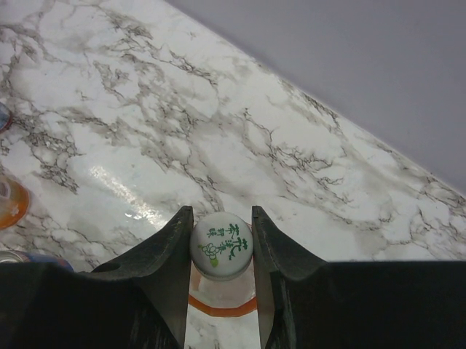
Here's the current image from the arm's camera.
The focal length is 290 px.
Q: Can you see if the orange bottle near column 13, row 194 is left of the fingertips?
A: yes
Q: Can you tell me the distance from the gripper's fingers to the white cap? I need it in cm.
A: 3cm
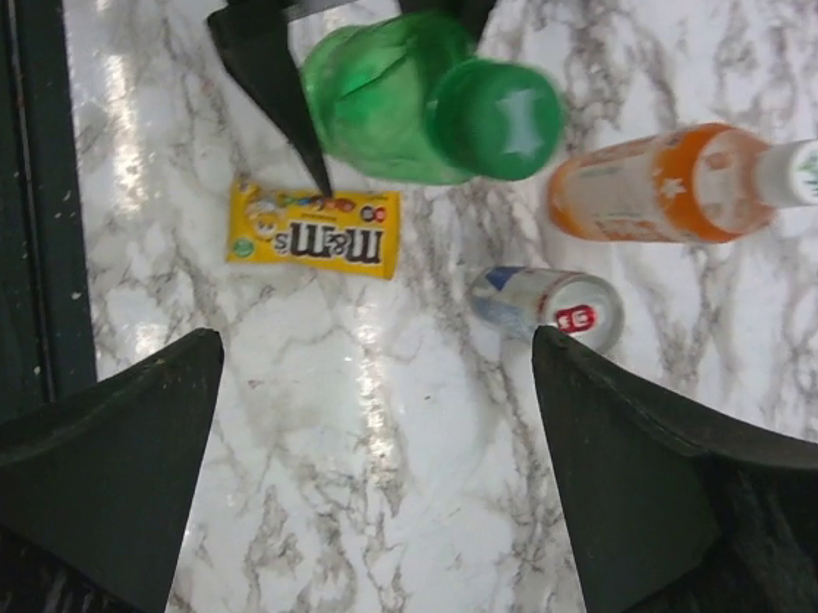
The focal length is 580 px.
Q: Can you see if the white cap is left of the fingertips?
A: no
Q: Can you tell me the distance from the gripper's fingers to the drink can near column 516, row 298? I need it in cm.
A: 23cm
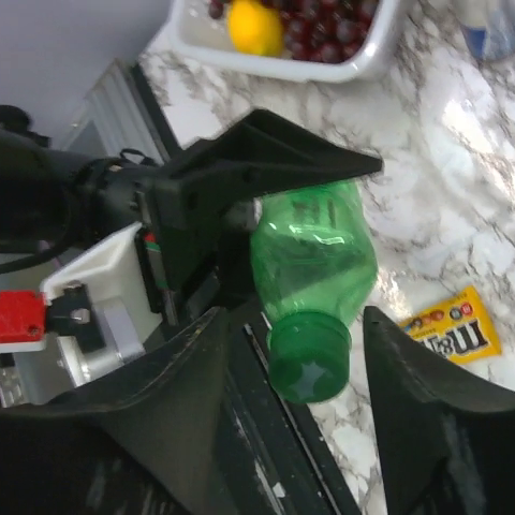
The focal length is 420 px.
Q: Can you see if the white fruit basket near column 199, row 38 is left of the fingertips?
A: yes
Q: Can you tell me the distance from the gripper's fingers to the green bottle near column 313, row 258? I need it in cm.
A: 4cm
